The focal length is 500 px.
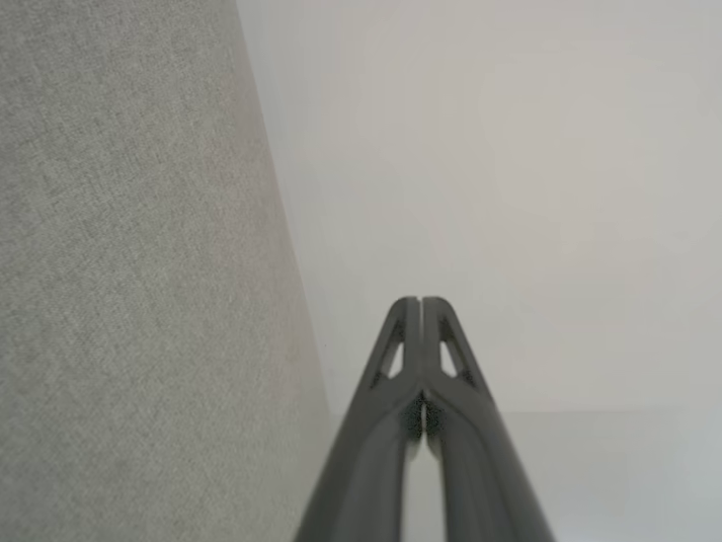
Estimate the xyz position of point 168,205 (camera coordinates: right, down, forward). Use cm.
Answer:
(-9.4, -3.3, 25.6)

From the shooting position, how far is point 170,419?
0.26m

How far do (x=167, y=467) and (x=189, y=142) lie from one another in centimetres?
16.6

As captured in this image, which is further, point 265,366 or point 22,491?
point 265,366

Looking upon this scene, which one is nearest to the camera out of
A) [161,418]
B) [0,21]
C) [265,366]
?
[0,21]

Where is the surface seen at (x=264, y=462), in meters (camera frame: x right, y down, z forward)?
(-0.068, 0.139, 0.385)

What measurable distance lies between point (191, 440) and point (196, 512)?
0.04 m

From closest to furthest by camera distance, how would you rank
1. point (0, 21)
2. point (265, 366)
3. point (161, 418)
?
1. point (0, 21)
2. point (161, 418)
3. point (265, 366)

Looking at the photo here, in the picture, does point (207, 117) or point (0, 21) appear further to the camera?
point (207, 117)

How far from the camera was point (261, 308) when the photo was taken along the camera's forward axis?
0.39 m

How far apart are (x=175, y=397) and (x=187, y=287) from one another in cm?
5.5

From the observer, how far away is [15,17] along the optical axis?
0.556ft

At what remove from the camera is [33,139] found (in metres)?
0.18

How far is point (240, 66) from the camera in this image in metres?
0.36

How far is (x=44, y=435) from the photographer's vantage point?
7.30 inches

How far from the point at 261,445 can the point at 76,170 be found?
0.817 ft

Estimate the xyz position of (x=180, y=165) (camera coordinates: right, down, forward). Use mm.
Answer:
(-93, -56, 268)

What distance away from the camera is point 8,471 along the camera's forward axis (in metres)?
0.17

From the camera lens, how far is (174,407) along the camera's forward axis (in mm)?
261

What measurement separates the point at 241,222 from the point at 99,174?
5.81 inches

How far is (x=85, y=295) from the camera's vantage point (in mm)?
202

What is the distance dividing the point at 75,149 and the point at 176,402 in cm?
13.0

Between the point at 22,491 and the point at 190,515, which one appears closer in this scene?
the point at 22,491
